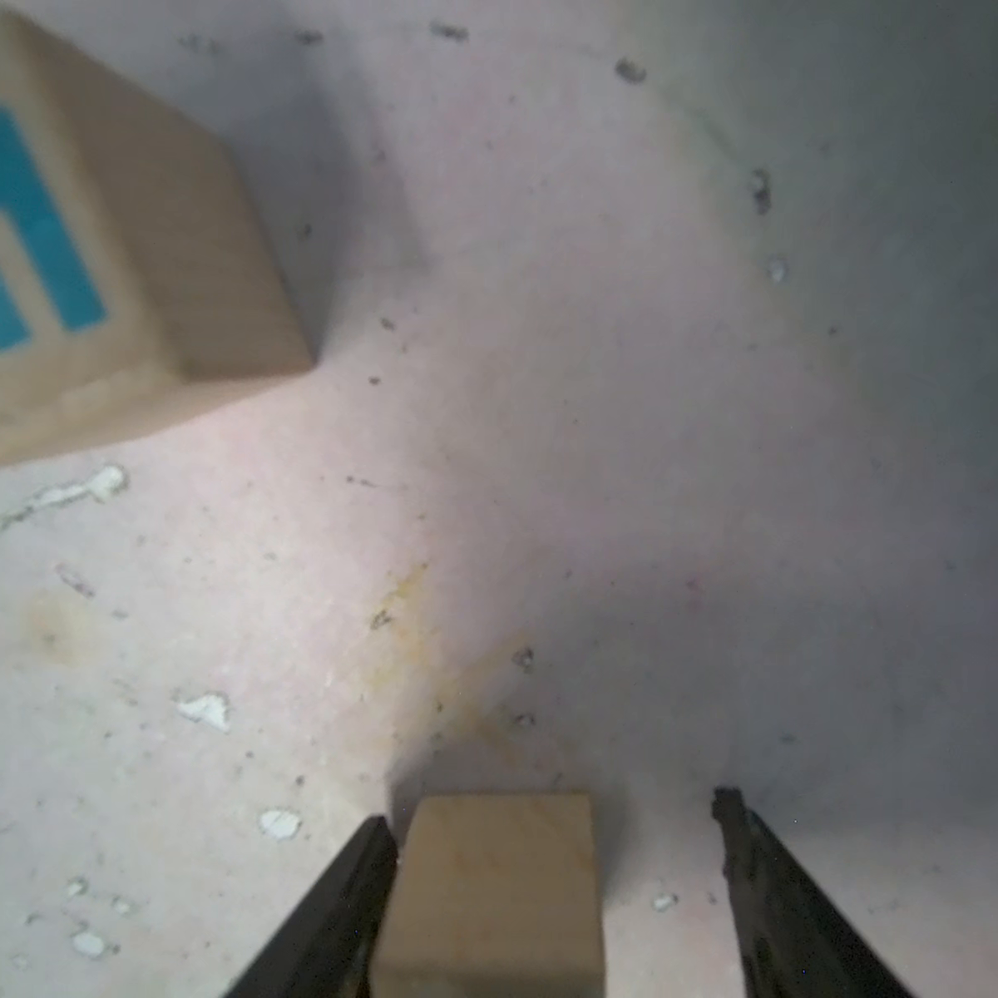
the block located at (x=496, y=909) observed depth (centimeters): 8
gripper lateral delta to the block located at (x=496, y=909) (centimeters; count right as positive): -1
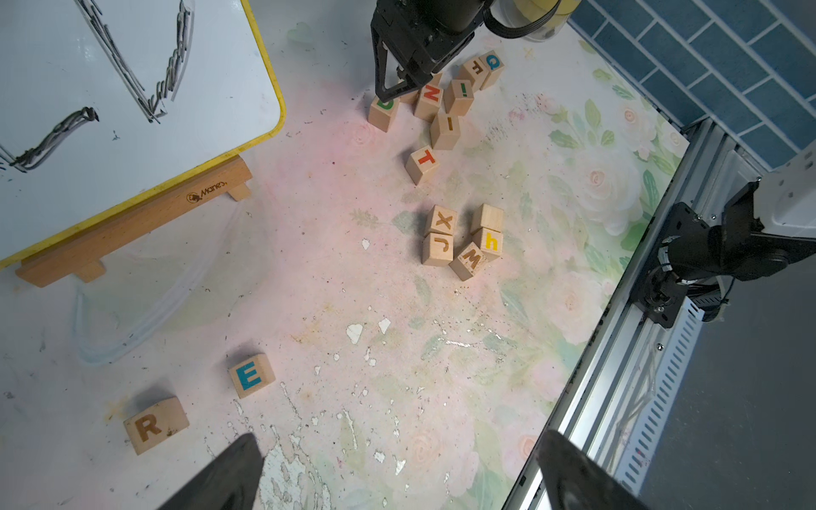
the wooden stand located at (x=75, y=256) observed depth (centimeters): 24
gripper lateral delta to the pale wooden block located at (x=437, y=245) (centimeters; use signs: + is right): +5
